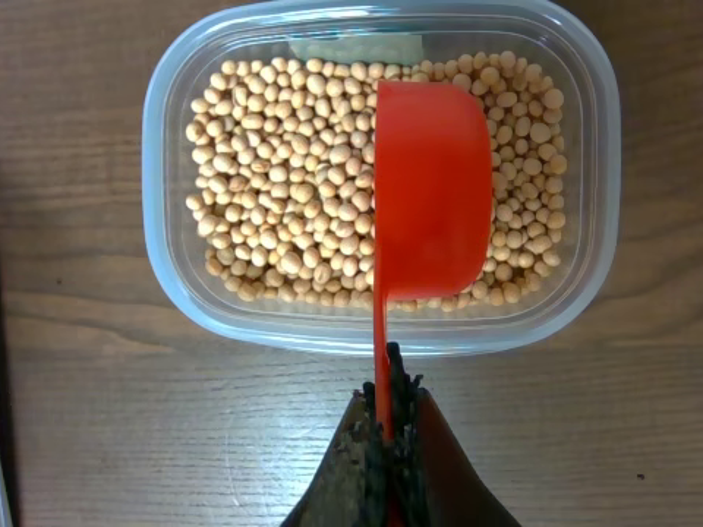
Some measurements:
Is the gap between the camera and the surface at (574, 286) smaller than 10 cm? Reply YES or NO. NO
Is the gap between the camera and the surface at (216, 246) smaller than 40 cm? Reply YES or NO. YES
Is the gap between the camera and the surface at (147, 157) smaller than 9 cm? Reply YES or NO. NO
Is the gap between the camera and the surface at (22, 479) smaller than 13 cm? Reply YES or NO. NO
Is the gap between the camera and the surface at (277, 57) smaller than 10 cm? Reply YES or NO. NO
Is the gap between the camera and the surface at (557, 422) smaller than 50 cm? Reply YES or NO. YES
